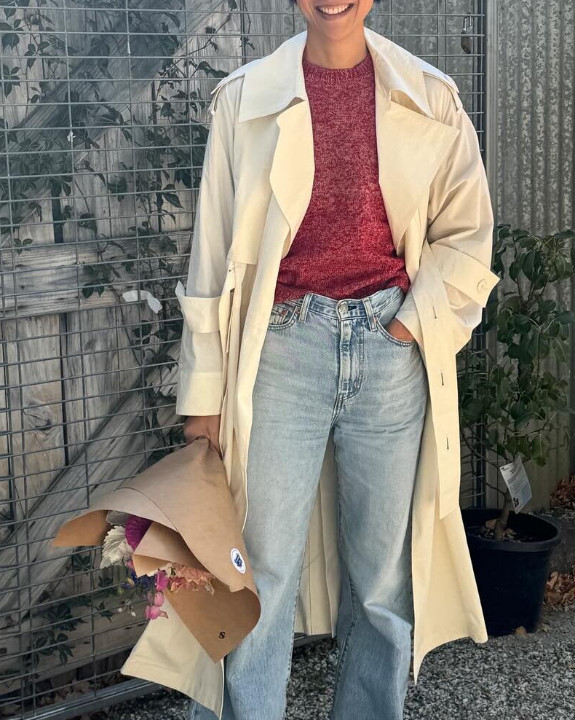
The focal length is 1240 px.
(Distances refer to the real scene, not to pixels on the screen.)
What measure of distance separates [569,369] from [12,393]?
9.11 feet

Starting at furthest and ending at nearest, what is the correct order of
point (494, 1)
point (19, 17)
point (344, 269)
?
point (494, 1) → point (19, 17) → point (344, 269)

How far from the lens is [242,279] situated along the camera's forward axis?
8.96 feet

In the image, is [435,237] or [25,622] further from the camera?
[25,622]

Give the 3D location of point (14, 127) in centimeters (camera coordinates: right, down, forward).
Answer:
(-76, -64, 342)

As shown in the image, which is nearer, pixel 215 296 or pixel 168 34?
pixel 215 296

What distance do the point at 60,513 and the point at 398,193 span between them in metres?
1.54

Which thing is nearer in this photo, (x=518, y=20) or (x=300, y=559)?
(x=300, y=559)

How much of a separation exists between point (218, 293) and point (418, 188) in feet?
1.64

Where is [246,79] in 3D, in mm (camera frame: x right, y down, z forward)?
(-91, -619, 2721)

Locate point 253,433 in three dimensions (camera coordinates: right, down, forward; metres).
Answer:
(-0.07, 0.16, 2.74)

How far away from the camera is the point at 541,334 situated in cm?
437

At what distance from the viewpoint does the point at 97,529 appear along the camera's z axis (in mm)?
2615

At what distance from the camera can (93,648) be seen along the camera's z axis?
12.0 ft

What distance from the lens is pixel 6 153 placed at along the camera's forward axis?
3.28m

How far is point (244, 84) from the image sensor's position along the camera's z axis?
272cm

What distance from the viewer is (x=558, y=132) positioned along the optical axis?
520 cm

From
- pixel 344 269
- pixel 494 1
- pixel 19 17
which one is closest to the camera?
pixel 344 269

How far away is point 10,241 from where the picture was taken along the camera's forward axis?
11.3 ft

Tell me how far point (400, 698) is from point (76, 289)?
1478 millimetres

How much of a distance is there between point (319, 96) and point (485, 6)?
1.81 meters

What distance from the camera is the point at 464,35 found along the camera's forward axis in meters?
4.32

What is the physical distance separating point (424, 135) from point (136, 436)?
59.1 inches
